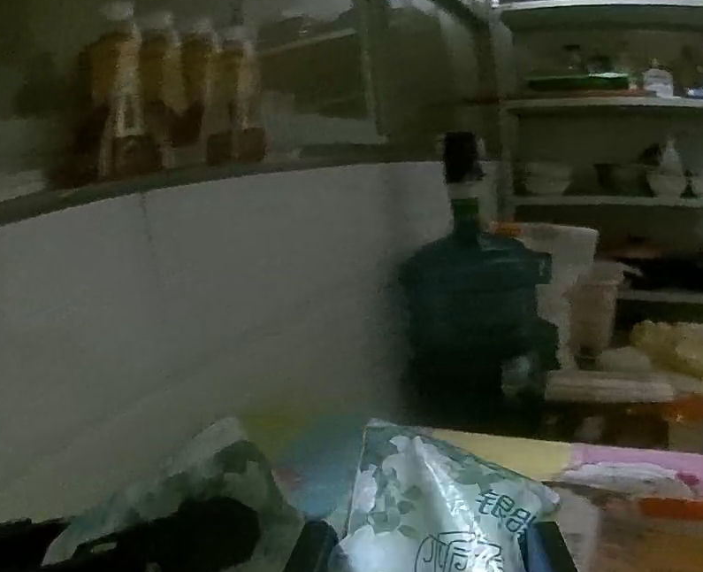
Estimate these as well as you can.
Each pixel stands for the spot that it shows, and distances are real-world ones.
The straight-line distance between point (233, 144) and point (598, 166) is 165.4 cm.
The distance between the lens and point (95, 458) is 44.2 cm.
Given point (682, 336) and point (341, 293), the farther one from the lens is point (682, 336).
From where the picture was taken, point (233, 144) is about 63.4 cm away.
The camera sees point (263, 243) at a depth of 69.2 cm.
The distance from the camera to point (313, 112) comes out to 99.4 cm.
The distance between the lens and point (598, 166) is 187.7 cm.
